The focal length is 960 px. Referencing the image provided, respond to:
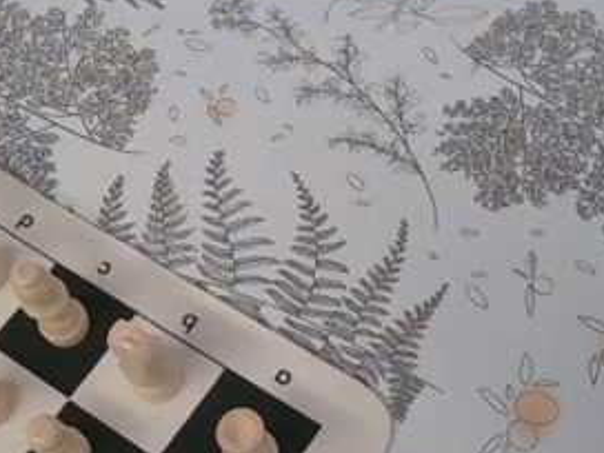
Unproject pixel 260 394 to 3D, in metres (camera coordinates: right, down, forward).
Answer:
(-0.014, 0.054, 0.302)

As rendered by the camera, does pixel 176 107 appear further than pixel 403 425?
Yes

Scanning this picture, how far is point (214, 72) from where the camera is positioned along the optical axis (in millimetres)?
369

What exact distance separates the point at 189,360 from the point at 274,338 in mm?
29

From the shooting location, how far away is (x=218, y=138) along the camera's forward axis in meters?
0.35

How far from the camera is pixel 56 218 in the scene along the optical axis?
0.34m

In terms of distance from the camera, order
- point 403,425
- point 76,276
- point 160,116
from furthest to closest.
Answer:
point 160,116, point 76,276, point 403,425

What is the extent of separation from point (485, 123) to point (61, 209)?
15.4cm

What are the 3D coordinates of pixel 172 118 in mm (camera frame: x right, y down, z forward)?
(-49, -40, 359)

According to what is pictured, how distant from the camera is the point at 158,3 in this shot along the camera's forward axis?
0.39 m

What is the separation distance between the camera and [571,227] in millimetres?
325

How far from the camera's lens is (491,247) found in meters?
0.32

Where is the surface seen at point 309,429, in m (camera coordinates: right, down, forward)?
(0.002, 0.064, 0.295)

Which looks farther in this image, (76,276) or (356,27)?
(356,27)

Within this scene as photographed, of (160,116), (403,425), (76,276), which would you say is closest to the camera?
(403,425)

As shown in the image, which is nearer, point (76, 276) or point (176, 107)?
point (76, 276)

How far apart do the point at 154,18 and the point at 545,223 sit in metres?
0.17

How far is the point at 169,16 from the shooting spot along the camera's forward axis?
38.4cm

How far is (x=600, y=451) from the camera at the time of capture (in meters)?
0.29

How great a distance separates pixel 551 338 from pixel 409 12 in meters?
0.14

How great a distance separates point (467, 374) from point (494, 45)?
0.422ft

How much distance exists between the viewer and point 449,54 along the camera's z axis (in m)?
0.36

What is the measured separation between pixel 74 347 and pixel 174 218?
5.8cm
